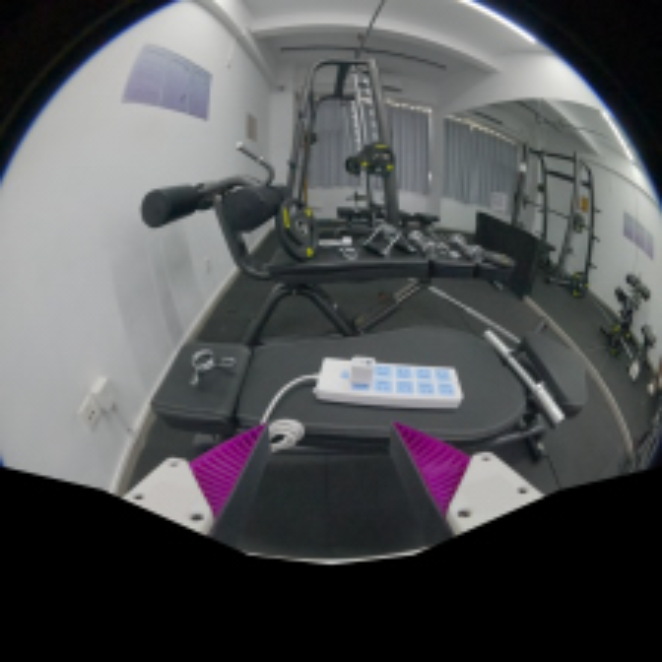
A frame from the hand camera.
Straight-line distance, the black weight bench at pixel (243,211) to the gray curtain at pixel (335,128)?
4.040 m
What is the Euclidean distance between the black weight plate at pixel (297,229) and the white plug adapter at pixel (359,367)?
0.662 m
